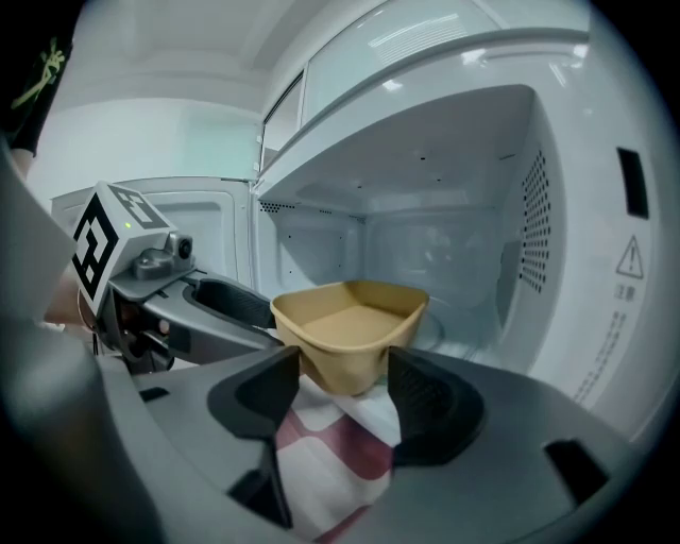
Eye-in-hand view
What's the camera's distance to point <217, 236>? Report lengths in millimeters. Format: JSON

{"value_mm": 191}

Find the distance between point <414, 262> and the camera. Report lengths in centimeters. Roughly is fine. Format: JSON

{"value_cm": 32}

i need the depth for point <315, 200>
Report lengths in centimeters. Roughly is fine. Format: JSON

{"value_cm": 23}

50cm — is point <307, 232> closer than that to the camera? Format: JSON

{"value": true}

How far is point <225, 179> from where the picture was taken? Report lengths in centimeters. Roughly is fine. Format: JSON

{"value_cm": 18}

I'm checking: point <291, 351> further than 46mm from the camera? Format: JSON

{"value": true}

